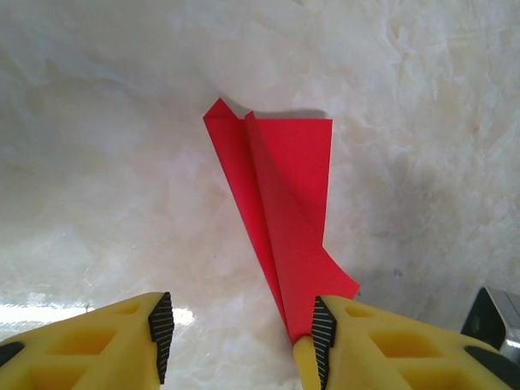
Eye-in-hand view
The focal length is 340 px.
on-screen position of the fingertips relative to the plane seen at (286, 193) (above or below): below
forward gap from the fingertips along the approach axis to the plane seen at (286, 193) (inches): 4.0
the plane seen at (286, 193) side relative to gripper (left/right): right
